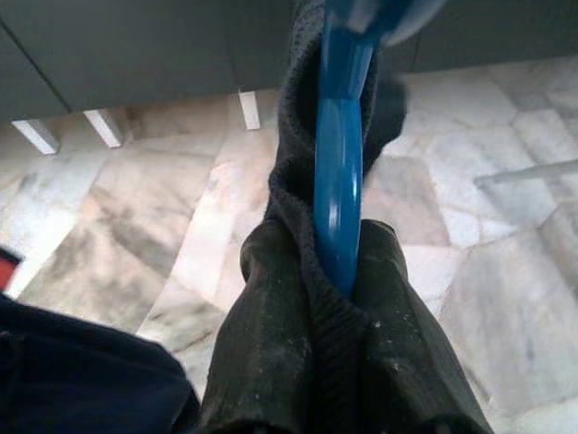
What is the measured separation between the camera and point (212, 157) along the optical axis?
987mm

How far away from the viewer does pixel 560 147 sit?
902 mm

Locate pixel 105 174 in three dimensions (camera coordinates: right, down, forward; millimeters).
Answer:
(-495, -114, 988)

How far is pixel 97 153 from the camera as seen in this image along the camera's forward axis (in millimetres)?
1025

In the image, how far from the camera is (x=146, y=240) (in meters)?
0.885

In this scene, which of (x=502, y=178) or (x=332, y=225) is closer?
(x=332, y=225)

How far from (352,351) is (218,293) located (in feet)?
2.573

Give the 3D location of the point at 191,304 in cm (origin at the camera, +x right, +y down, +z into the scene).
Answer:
(-21.2, 19.2, 80.2)

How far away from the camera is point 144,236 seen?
2.920 feet

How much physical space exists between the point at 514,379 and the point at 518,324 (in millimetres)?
106

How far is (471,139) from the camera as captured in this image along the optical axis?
93.8 centimetres

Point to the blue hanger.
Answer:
(341,194)

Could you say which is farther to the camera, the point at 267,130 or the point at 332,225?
the point at 267,130

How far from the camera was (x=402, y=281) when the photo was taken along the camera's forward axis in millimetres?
68

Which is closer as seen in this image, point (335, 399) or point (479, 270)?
point (335, 399)

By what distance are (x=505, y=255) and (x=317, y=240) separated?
33.98 inches

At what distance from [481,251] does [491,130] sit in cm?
34.4

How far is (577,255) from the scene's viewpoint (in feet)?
2.561
